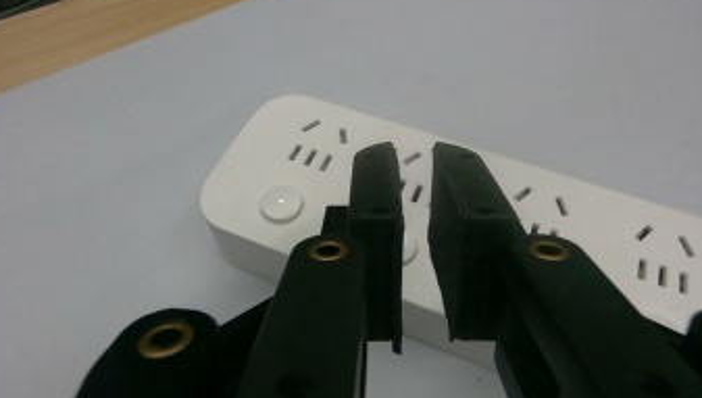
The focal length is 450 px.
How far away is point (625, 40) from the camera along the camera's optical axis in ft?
0.807

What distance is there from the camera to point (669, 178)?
19.4 cm

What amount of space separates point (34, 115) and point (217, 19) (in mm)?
109

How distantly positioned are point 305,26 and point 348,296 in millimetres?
231

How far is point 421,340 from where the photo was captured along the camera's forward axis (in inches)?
6.35

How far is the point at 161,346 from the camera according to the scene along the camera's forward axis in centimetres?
6.4

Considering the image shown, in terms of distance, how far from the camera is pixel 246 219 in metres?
0.159

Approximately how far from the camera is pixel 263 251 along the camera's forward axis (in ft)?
0.515

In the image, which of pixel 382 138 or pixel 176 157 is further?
pixel 176 157

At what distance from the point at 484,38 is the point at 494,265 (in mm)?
204

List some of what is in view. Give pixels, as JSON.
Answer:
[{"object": "white power strip", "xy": [584, 234]}]

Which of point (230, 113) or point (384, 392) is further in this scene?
point (230, 113)

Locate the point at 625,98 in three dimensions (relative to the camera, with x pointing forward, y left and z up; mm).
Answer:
(222, -141, 51)

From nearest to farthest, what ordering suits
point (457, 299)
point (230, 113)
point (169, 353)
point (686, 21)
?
point (169, 353)
point (457, 299)
point (230, 113)
point (686, 21)

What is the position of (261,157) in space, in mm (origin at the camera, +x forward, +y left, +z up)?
(173, 34, 16)

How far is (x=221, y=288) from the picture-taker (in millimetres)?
179

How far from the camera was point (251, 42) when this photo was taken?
0.259 metres

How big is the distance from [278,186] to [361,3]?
163mm
